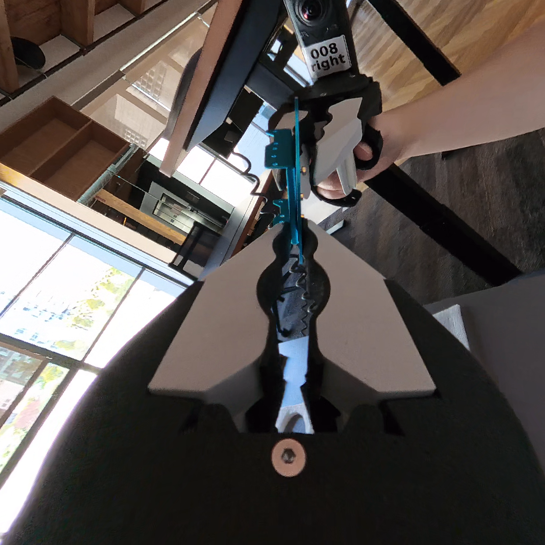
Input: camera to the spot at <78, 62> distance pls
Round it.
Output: 371 centimetres
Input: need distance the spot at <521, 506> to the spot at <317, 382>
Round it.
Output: 4 centimetres
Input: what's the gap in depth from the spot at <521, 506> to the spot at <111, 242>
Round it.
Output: 342 centimetres
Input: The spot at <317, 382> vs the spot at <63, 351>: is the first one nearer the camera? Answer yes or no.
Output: yes
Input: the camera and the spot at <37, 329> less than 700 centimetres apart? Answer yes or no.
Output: yes
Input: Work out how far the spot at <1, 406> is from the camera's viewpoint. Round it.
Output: 284 centimetres
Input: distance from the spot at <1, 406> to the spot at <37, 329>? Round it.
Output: 65 centimetres
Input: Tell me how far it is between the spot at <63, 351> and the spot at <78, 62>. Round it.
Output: 343 centimetres
